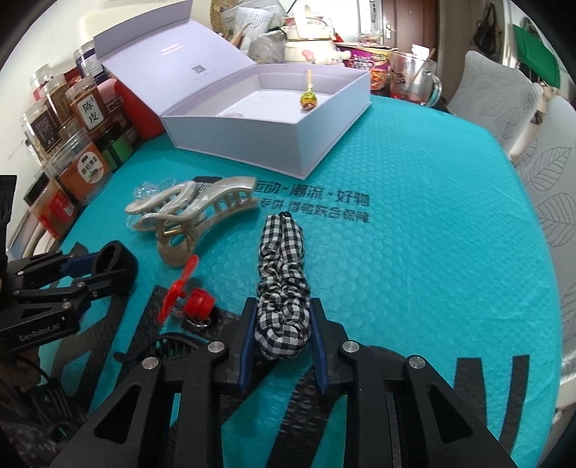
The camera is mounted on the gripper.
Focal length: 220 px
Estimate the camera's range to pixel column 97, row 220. approx. 22.3 cm
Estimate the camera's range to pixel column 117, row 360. approx. 11.9 cm
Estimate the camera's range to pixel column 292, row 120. approx. 26.2 cm
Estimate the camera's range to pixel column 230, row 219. approx. 18.2 cm
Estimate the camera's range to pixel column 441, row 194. approx. 16.8 cm
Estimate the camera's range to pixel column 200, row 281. approx. 15.2 cm
